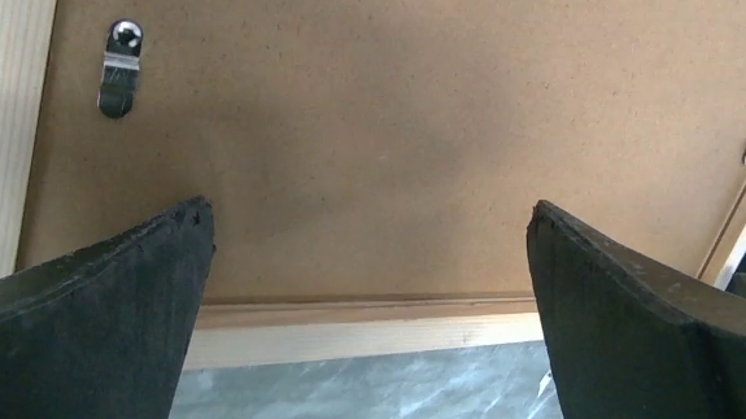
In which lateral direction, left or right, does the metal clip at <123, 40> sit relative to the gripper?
left
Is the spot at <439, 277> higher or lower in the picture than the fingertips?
lower
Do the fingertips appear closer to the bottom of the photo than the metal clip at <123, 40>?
yes
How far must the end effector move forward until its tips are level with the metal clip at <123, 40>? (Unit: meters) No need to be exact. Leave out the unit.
0.02
